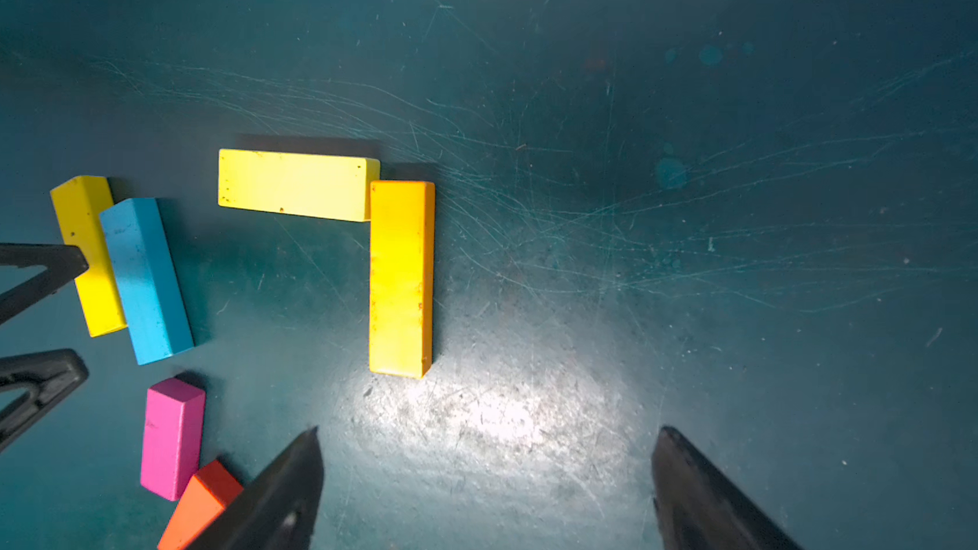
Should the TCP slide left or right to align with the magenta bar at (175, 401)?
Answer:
left
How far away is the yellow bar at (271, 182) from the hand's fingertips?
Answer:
171 millimetres
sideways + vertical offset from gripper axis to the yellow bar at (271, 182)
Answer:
left 107 millimetres, up 25 millimetres
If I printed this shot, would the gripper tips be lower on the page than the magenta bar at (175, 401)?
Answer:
yes
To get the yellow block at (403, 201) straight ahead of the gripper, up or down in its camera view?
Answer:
up
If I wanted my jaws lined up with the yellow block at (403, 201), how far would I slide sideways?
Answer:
left 36 millimetres
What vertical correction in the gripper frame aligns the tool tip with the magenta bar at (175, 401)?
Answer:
down 91 millimetres
